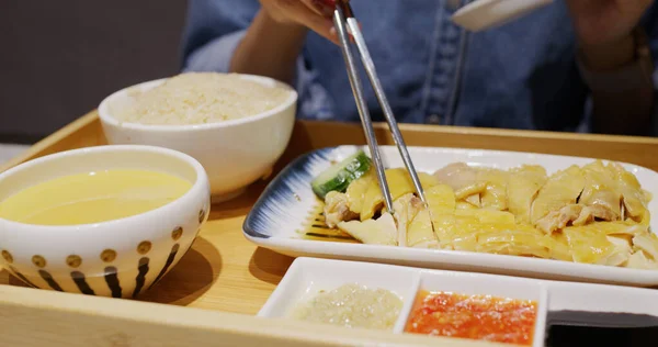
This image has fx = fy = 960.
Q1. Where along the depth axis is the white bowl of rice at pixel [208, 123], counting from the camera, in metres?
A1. 0.560

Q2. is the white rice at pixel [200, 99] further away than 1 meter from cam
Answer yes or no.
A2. No

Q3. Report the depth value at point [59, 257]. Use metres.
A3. 0.456

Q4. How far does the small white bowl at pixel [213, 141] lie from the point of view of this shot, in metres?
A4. 0.556

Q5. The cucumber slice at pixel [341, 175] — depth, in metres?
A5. 0.593

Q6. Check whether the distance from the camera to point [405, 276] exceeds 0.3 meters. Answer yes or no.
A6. Yes

